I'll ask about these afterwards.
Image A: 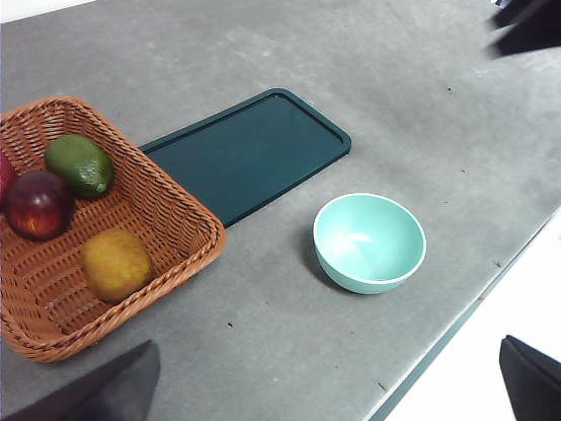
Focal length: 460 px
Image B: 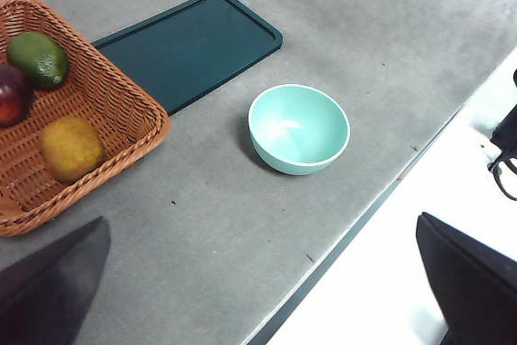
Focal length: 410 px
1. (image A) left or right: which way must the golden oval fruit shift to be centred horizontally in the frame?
right
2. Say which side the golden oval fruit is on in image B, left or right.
left
